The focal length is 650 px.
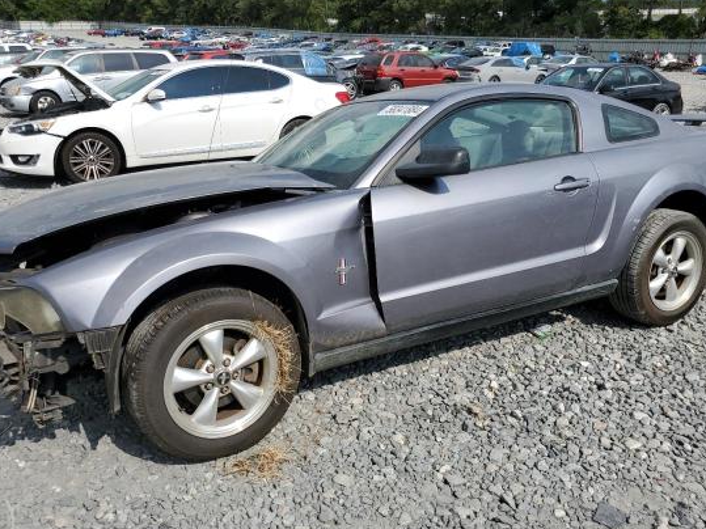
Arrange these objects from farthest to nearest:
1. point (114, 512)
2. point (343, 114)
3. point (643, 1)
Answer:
point (643, 1) > point (343, 114) > point (114, 512)

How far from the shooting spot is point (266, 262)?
111 inches

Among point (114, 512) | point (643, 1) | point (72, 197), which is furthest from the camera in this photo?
point (643, 1)

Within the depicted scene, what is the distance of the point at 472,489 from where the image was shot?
2.70m

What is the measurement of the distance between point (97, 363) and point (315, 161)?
1.62m

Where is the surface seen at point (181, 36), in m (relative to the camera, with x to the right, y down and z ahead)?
(-20.09, -26.77, 75.93)

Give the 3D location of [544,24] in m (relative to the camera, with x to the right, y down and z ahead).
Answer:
(20.07, -25.22, 67.82)

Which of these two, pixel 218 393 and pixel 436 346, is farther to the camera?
pixel 436 346

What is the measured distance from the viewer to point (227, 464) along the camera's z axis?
289cm

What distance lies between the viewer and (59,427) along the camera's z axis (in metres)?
3.18

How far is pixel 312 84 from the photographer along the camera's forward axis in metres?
9.72

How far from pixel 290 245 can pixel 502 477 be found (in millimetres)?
1339

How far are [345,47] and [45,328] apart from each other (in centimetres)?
4857

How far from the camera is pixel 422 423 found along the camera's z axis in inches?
125

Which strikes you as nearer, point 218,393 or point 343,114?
point 218,393

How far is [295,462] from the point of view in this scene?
2.90 m

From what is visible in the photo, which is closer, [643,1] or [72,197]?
[72,197]

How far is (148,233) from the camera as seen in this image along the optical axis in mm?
2824

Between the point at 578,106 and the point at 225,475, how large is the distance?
2.80m

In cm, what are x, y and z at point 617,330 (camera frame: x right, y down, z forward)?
(166, 41, 410)

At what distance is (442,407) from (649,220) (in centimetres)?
176

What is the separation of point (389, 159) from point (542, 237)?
95 centimetres

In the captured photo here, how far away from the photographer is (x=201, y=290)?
2779mm
